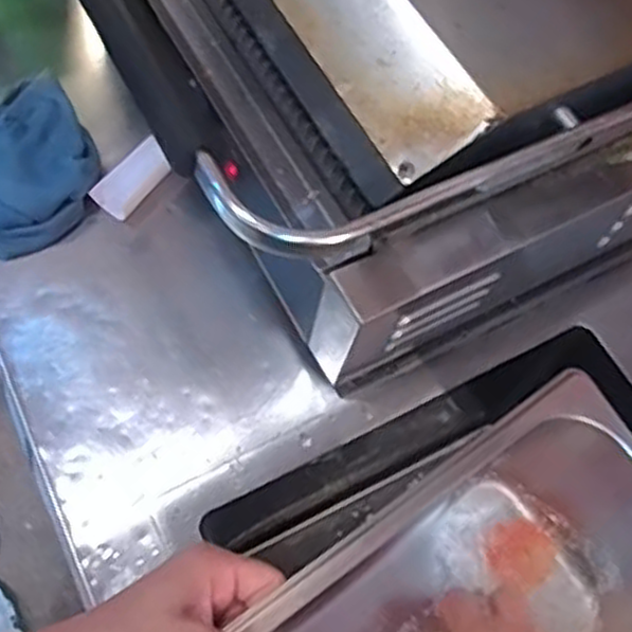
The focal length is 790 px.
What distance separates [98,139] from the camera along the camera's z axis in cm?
77.0

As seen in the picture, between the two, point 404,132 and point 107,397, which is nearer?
point 404,132

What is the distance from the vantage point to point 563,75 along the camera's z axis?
1.393ft

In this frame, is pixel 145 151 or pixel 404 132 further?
pixel 145 151

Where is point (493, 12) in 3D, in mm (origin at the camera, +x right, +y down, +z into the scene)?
(97, -167, 437)

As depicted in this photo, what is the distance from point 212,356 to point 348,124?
0.200 m

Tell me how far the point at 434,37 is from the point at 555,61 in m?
0.064

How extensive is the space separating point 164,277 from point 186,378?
0.076 m

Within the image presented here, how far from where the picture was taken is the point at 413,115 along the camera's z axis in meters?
0.419

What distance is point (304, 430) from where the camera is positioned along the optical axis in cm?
55.0

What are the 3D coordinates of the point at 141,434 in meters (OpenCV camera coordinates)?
(-0.120, 0.080, 0.537)

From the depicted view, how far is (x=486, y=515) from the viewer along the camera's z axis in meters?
0.546

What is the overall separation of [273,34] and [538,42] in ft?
0.485

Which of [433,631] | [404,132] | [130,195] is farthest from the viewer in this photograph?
[130,195]

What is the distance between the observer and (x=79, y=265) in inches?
21.91

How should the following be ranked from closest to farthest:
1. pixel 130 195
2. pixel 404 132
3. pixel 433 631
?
pixel 404 132, pixel 433 631, pixel 130 195

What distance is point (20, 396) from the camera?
1.697 ft

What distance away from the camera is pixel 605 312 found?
0.579 m

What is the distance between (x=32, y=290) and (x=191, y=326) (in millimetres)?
115

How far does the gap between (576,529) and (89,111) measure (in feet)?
1.821

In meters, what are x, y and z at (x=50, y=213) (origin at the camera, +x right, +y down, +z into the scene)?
(-0.192, -0.074, 0.549)

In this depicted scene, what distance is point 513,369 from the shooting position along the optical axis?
0.569 meters
